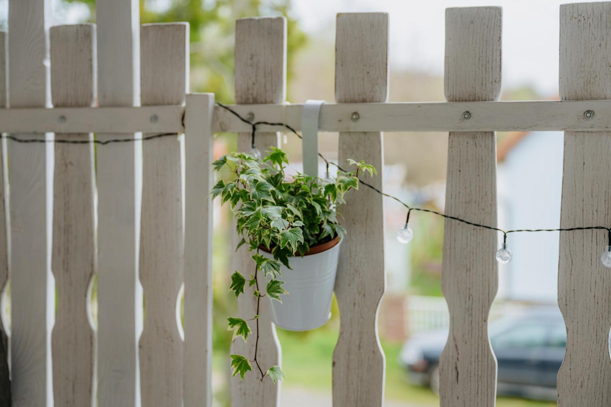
width of the white hanging metal pot located at (306, 289) in scene	13.2 cm
the terracotta inner pot located at (313, 248) major axis length	12.3 cm
the terracotta inner pot located at (313, 248) depth value	106.2 cm
range to the white hanging metal pot located at (306, 289)	108.0 cm
